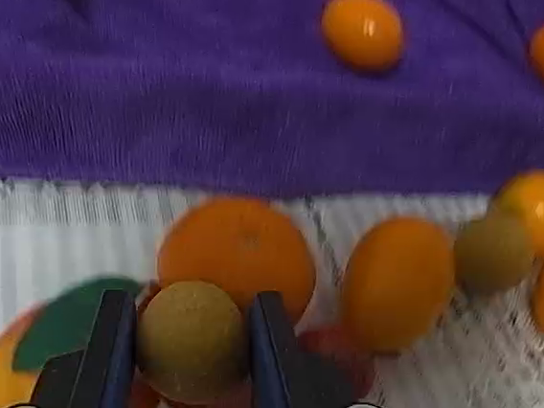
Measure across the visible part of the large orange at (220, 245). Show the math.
True size ≈ 3.8 cm
Edge pixels: (169, 229), (315, 276)
Size in pixels = √((315 - 169)² + (276 - 229)²) = 153 px
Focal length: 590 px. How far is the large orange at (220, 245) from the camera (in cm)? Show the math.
Depth = focal length × true size / size in pixels = 590 × 3.8 / 153 = 14.7 cm
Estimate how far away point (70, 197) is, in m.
0.173
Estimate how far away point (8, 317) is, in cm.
14.3
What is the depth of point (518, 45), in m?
0.296
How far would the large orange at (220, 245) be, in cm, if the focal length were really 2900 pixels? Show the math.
Depth = focal length × true size / size in pixels = 2900 × 3.8 / 153 = 72.0 cm
